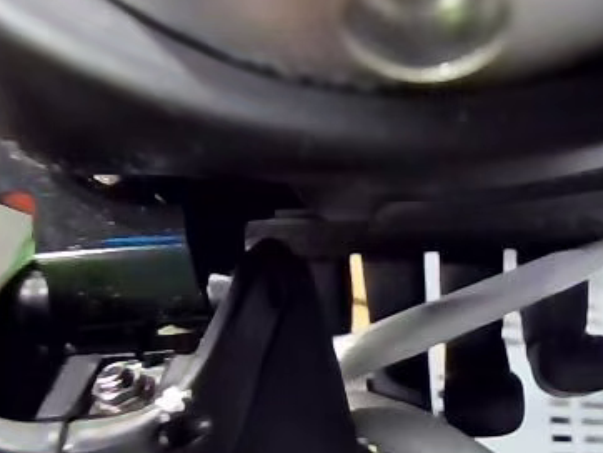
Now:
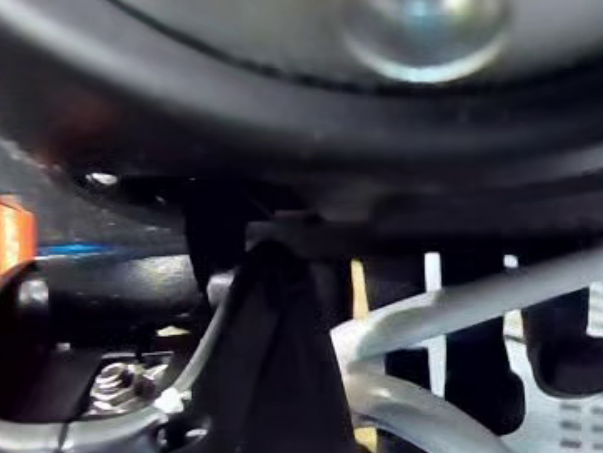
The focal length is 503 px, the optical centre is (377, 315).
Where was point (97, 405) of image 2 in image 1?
on the gripper
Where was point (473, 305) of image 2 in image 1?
moved
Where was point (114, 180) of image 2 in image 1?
on the gripper
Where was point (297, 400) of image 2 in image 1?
on the gripper
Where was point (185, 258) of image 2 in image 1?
moved
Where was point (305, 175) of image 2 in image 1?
on the gripper
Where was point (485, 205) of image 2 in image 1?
on the gripper
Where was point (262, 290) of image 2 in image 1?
on the gripper
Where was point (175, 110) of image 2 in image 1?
on the gripper
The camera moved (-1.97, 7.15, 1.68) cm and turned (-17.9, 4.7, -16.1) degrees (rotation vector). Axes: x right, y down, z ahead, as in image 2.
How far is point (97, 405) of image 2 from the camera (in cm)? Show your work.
Same point in image 1: it moves with the camera, so can't triangulate
Estimated depth ≈ 5.3 cm
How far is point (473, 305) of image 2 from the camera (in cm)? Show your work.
Same point in image 1: it moved, so can't triangulate
Estimated depth ≈ 11.1 cm
